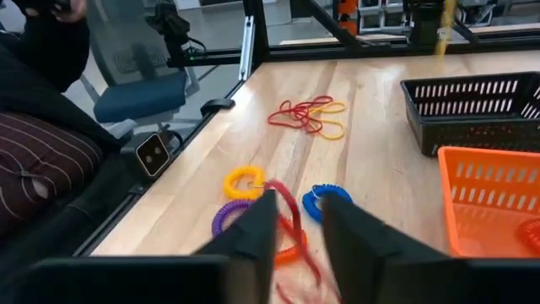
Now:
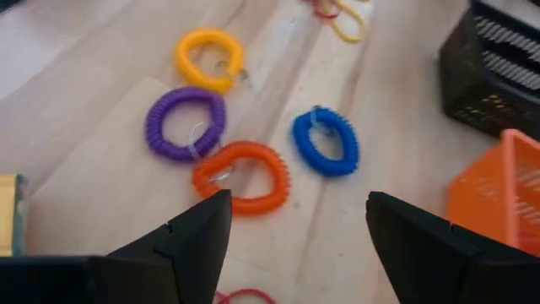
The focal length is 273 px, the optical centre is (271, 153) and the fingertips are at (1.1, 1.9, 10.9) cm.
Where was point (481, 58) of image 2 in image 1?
[418, 112]
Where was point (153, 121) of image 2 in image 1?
[216, 223]
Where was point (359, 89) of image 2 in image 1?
[348, 165]
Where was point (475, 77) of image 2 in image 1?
[420, 124]
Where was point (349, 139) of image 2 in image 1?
[345, 198]
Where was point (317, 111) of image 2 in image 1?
[316, 188]
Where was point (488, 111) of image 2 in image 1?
[445, 142]
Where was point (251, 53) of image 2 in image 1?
[269, 171]
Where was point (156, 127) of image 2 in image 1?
[217, 227]
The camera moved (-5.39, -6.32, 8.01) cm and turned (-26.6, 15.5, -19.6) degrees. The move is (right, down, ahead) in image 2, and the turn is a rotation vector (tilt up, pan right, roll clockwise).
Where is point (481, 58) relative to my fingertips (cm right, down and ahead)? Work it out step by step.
Same point in image 1: (418, 112)
Lens distortion: small
Corrected for the turn = (418, 112) rotated by (26.6, -15.5, 19.6) degrees = (374, 23)
Disparity in x = 374 − 481 = -107 px
Pixels from centre = 374 − 271 = 103 px
Depth = (focal length × move right − pixels from centre × move ahead) ÷ disparity = (273 × (-5.39) − 103 × 8.01) ÷ (-107) = (-1471.47 − 825.03) ÷ (-107) = -2296.5 ÷ (-107) = 21.5 cm
Right of the camera ≈ 16.8 cm
Down from the camera ≈ -7.6 cm
Offset = (right, down, depth) − fingertips = (16.8, -7.6, 21.5) − (1.1, 1.9, 10.9) = (15.7, -9.5, 10.6) cm
Would the fingertips close on that exact spot? no
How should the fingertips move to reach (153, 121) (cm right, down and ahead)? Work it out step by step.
Same point in image 1: (216, 223)
Lens distortion: small
Corrected for the turn = (216, 223) rotated by (26.6, -15.5, 19.6) degrees = (132, 57)
Disparity in y = 57 − 121 = -64 px
Pixels from centre = 57 − 153 = -96 px
Depth = (focal length × move down − pixels from centre × move ahead) ÷ disparity = (273 × (-6.32) − (-96) × 8.01) ÷ (-64) = (-1725.36 − (-768.96)) ÷ (-64) = -956.4 ÷ (-64) = 14.9 cm
Right of the camera = (x − centre x) × depth ÷ focal length = (153 − 271) × 14.9 ÷ 273 = -6.4 cm
Down from the camera = (y − centre y) × depth ÷ focal length = (121 − 153) × 14.9 ÷ 273 = -1.7 cm
Offset = (right, down, depth) − fingertips = (-6.4, -1.7, 14.9) − (1.1, 1.9, 10.9) = (-7.5, -3.6, 4.0) cm
Would the fingertips close on that exact spot? no
